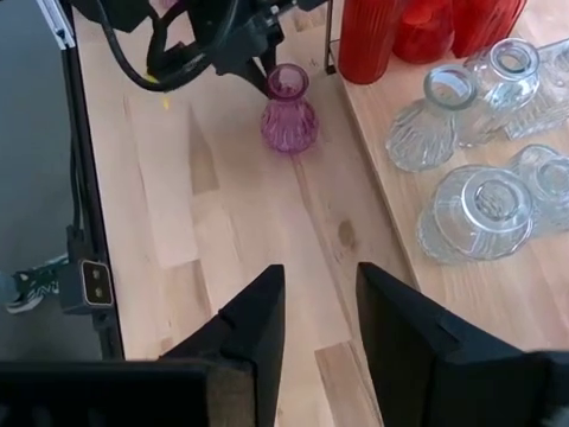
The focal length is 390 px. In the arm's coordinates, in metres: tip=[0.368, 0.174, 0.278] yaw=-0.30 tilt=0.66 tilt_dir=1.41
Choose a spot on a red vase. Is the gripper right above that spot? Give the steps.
Red vase: pixel (486, 18)
Spot straight below the gripper: (326, 317)
Error right in the image ≈ 0.163 m
Error up in the image ≈ 0.276 m
Image right, in the arm's axes = (cos(yaw), sin(yaw)) = (cos(-0.30), sin(-0.30)) = (0.955, -0.296)
Image up, in the arm's axes = (-sin(yaw), cos(yaw)) = (0.296, 0.955)
Move = error right × image right + error up × image up = 0.163 × (0.955, -0.296) + 0.276 × (0.296, 0.955) = (0.237, 0.215) m
Target = tip + move = (0.368, 0.174) + (0.237, 0.215) = (0.605, 0.389) m
Length of the move = √(0.237² + 0.215²) = 0.320 m
Lined up (within 0.02 m)? 0.320 ≥ 0.02, so no
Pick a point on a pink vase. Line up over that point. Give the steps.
Pink vase: pixel (289, 118)
Spot straight below the gripper: (326, 317)
Error right in the image ≈ -0.033 m
Error up in the image ≈ 0.197 m
Image right, in the arm's axes = (cos(yaw), sin(yaw)) = (cos(-0.30), sin(-0.30)) = (0.955, -0.296)
Image up, in the arm's axes = (-sin(yaw), cos(yaw)) = (0.296, 0.955)
Move = error right × image right + error up × image up = -0.033 × (0.955, -0.296) + 0.197 × (0.296, 0.955) = (0.027, 0.198) m
Target = tip + move = (0.368, 0.174) + (0.027, 0.198) = (0.395, 0.372) m
Length of the move = √(0.027² + 0.198²) = 0.200 m
Already lined up (within 0.02 m)? 0.200 ≥ 0.02, so no
